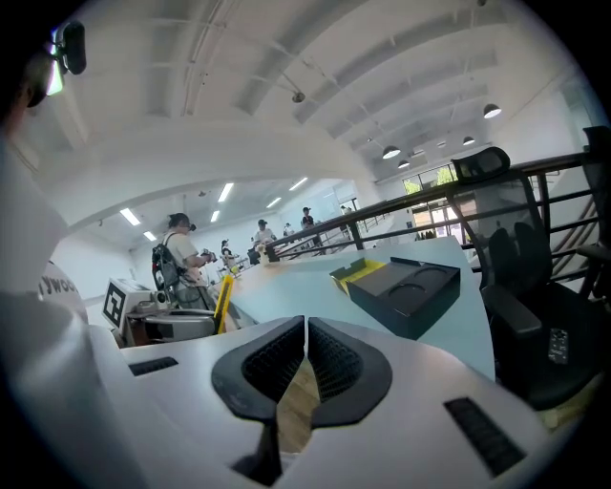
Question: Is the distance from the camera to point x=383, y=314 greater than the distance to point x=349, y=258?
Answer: No

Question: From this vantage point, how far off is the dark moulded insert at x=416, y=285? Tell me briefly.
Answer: Approximately 27.6 cm.

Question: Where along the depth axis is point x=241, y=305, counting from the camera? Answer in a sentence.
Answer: It's 77.4 cm away.

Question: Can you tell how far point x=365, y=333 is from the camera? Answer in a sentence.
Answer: That's 7.4 cm.

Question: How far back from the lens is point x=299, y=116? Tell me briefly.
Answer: Roughly 287.5 cm from the viewpoint.

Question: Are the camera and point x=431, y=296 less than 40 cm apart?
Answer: Yes

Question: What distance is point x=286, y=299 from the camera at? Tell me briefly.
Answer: About 65.8 cm.

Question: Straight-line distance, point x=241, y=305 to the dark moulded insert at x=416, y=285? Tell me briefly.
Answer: Straight line: 85.1 cm.

